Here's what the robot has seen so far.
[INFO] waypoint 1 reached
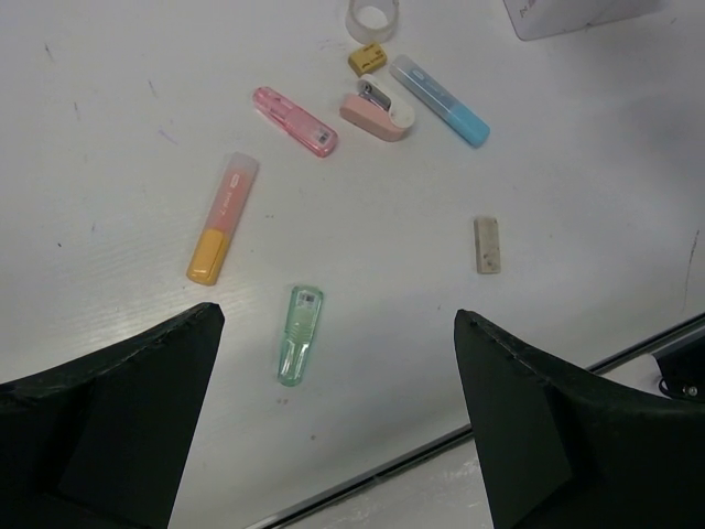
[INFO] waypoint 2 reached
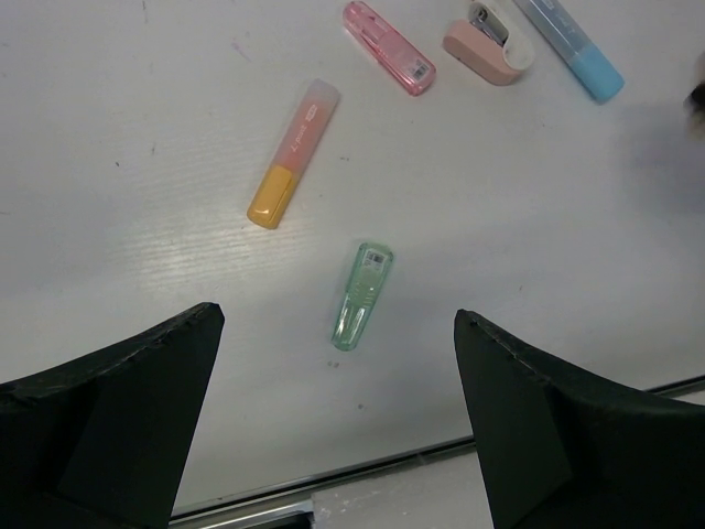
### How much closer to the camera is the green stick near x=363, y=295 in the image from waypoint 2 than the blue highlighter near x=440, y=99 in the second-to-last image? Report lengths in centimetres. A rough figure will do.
9

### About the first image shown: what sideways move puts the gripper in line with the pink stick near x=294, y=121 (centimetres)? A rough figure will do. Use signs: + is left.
5

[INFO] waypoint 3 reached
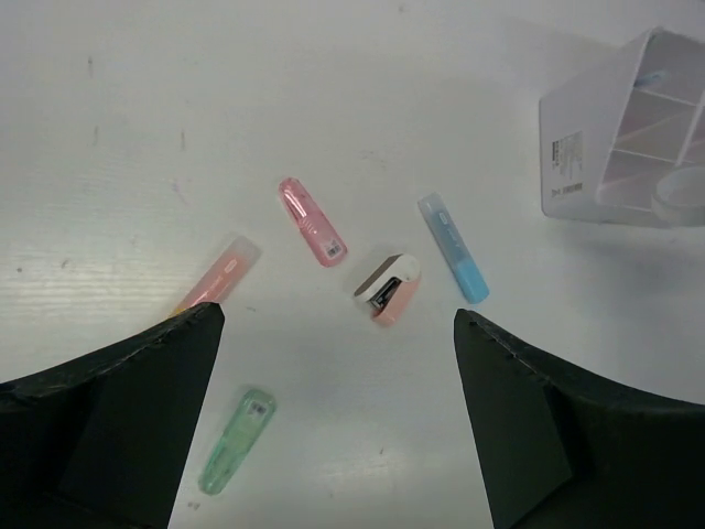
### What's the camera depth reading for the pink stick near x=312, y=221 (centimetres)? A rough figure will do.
38

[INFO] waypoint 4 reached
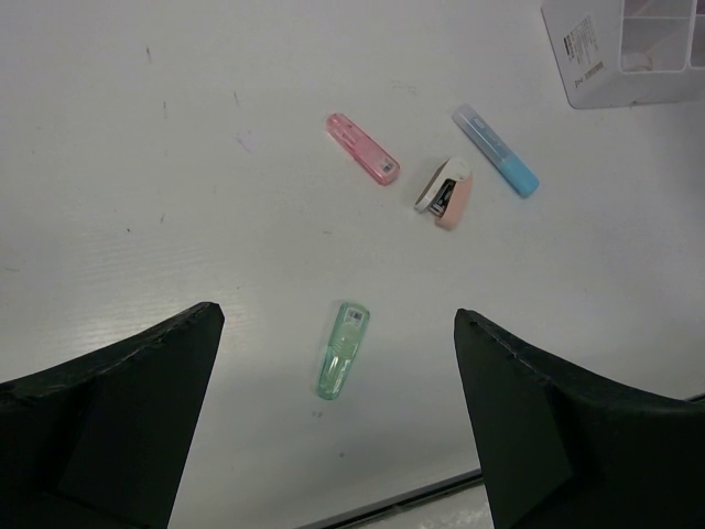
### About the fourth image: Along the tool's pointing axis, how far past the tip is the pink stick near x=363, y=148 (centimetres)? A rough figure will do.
27

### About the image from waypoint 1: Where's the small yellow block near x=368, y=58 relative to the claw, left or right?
right

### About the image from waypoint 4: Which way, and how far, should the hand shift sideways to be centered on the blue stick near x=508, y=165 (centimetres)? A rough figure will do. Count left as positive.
-17

